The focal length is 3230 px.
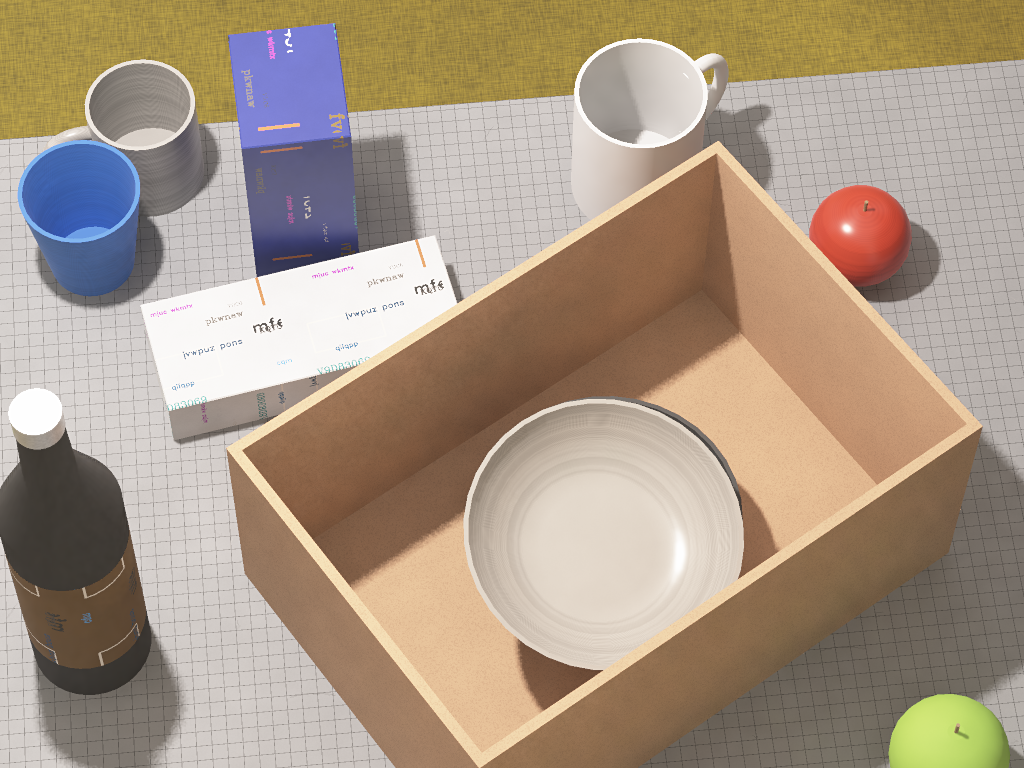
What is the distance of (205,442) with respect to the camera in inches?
84.74

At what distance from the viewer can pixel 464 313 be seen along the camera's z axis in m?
2.009

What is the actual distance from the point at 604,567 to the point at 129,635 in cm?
30.1

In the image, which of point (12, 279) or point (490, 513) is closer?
point (490, 513)

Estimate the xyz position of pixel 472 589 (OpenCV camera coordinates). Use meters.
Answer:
(-0.026, 0.133, 2.096)

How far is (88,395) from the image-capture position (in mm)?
2170

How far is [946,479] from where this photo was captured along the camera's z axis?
1999 mm

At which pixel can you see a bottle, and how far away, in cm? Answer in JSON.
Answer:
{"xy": [71, 555], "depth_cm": 189.7}

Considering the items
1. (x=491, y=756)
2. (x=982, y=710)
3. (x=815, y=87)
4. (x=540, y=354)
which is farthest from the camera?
(x=815, y=87)

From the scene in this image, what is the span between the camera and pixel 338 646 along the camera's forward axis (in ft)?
6.524

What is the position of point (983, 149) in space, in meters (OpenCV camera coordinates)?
(0.332, -0.165, 2.273)

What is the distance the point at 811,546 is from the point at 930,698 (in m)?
0.145

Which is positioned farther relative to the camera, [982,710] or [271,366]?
[271,366]

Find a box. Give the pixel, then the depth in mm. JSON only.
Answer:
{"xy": [287, 332], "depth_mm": 2147}

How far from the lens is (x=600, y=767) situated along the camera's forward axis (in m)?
1.990

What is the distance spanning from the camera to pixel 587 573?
79.98 inches

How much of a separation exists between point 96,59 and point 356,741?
119.3 cm

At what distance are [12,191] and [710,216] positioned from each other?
0.495m

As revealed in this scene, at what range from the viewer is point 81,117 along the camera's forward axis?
303.6 cm
